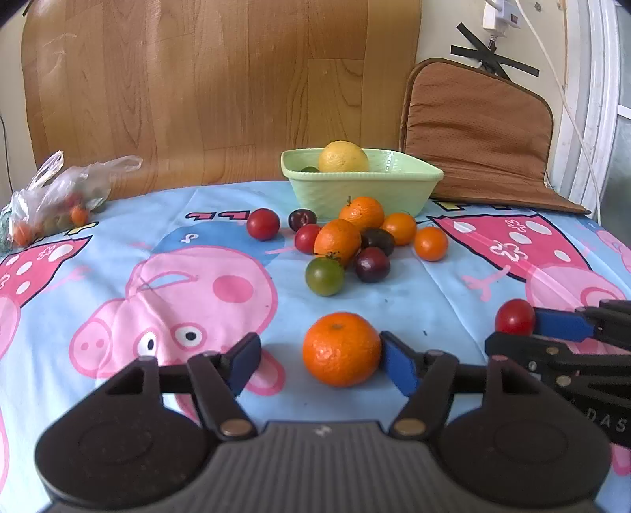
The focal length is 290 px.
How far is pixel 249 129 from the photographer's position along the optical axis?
0.434 meters

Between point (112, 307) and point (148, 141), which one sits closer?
point (112, 307)

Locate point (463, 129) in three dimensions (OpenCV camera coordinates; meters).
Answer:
(0.257, -0.258, 0.446)

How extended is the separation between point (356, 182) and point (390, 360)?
0.608 ft

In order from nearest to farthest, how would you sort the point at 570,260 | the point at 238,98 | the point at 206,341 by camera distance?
the point at 206,341, the point at 570,260, the point at 238,98

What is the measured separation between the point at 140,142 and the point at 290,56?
0.294 meters

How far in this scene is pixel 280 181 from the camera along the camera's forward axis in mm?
423

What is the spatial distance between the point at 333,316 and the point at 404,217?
147mm

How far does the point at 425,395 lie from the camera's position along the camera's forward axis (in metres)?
0.072

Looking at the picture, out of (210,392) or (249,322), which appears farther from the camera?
(249,322)

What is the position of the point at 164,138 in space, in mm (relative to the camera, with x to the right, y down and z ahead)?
(-271, -227, 415)

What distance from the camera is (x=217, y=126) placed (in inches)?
16.51

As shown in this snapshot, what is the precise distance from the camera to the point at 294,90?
15.81 inches

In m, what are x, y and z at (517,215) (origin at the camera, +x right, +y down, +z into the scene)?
(0.271, -0.077, 0.338)

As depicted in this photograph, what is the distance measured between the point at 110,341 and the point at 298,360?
128 mm

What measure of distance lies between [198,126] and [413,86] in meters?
0.366

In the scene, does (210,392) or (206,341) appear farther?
(206,341)

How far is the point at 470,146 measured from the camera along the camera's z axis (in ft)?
1.529

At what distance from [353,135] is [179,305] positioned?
407 millimetres

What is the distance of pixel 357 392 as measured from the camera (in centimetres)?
14.0

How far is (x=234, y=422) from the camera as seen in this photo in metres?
0.060

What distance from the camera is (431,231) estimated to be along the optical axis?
0.233 m

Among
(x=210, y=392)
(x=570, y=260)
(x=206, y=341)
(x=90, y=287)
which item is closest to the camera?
(x=210, y=392)
